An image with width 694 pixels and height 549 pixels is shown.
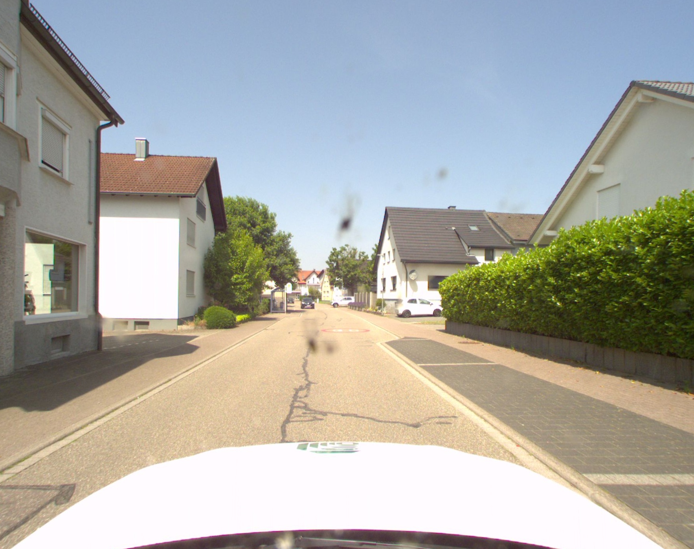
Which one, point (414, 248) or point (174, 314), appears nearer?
point (174, 314)

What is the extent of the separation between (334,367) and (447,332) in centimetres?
964

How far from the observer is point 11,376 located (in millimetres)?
6270

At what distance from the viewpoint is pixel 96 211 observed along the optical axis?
1019cm

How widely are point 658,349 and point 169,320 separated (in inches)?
699

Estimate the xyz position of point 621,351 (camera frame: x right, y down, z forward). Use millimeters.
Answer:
(5505, 1553, 8005)

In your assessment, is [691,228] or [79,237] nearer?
[691,228]

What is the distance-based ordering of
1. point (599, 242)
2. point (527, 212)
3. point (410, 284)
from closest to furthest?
1. point (599, 242)
2. point (410, 284)
3. point (527, 212)

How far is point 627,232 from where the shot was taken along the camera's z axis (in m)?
7.09

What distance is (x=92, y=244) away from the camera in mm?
10145

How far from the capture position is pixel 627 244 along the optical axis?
7061 millimetres

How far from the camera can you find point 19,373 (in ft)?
21.4

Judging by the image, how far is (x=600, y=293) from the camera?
305 inches

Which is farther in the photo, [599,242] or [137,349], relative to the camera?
[137,349]

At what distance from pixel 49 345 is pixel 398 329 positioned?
46.0 ft

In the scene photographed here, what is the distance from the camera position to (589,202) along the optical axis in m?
16.1

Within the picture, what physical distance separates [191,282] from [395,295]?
1825 centimetres

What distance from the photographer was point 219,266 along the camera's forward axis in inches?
933

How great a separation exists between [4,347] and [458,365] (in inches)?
349

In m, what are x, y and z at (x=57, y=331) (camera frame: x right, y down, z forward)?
(-6.69, 1.30, 8.31)

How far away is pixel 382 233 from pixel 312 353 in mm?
28451

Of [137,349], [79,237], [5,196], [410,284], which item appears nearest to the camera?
[5,196]

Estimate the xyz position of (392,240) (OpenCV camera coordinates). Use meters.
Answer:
(3.98, -2.97, 34.95)
